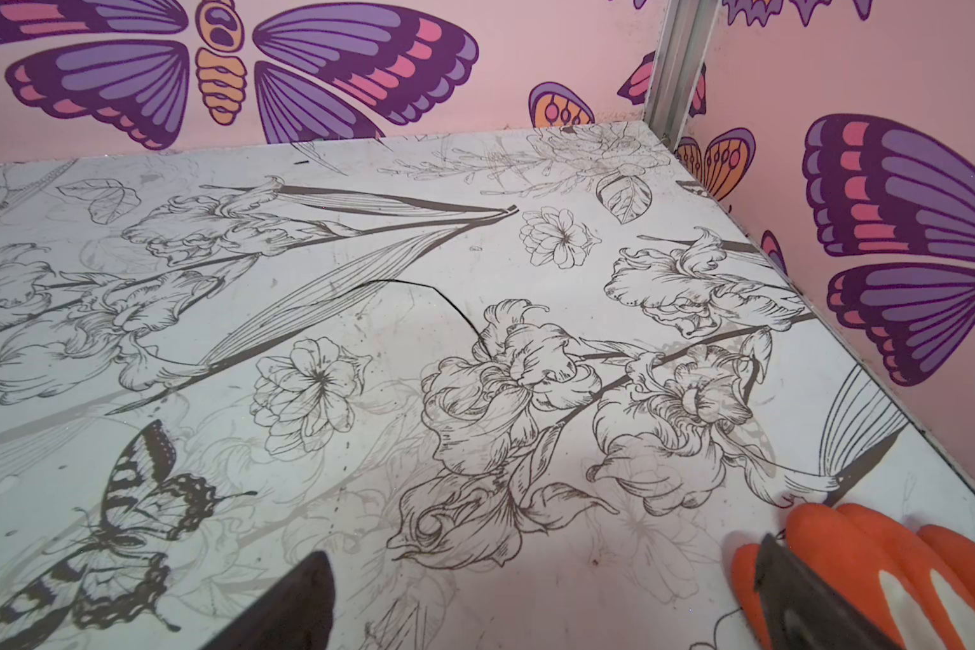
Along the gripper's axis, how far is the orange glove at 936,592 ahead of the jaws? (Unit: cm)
3.3 cm in the pointing direction.
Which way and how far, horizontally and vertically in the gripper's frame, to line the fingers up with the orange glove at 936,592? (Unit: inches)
The gripper should go 5.5 in to the right and 2.3 in down.
